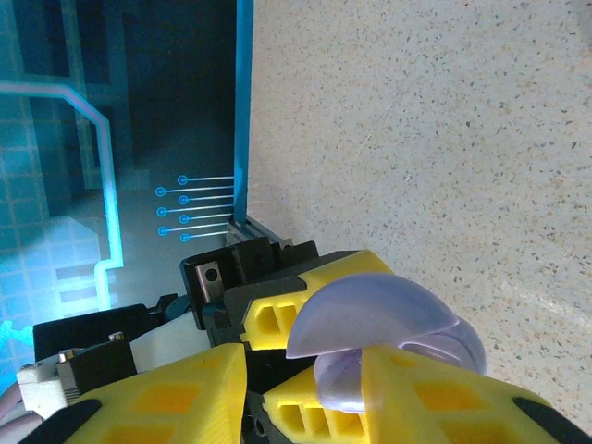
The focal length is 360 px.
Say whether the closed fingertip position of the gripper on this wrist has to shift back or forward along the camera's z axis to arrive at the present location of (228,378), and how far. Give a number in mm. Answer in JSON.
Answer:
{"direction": "back", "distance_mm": 19}

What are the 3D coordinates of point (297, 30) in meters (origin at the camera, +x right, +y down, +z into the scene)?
(0.000, -0.241, 0.445)

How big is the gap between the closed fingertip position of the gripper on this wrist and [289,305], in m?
0.036

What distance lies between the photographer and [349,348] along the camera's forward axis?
0.088 meters

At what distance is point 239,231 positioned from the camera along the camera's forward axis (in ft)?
2.224

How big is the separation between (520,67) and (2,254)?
67.8cm

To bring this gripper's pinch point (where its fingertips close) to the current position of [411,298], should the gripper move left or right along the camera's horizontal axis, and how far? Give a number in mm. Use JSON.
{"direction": "right", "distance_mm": 25}

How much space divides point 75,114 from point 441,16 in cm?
50.5

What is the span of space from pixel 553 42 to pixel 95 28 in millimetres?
556

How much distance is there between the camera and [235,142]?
0.670m

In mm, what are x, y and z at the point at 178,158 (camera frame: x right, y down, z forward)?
(-207, -117, 628)

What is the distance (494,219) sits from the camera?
0.266 meters

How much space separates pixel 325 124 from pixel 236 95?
0.283 metres

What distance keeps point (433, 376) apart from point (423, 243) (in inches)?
10.55

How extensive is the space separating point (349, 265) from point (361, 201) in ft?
0.862

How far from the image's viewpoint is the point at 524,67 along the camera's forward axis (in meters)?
0.237

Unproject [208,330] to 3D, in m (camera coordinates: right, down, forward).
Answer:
(-0.038, 0.045, 0.154)

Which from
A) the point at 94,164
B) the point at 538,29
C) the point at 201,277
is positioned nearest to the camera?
the point at 201,277

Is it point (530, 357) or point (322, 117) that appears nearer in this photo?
point (530, 357)

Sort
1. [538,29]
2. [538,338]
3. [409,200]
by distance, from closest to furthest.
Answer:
[538,29], [538,338], [409,200]

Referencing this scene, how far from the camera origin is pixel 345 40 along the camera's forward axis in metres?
0.375

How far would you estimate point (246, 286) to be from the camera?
135mm

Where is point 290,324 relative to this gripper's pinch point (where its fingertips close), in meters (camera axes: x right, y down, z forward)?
(-0.004, 0.001, 0.036)

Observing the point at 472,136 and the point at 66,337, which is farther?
the point at 472,136

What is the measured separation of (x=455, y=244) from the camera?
0.296m

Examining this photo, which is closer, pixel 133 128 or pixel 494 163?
pixel 494 163

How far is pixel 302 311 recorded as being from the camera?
3.84 inches
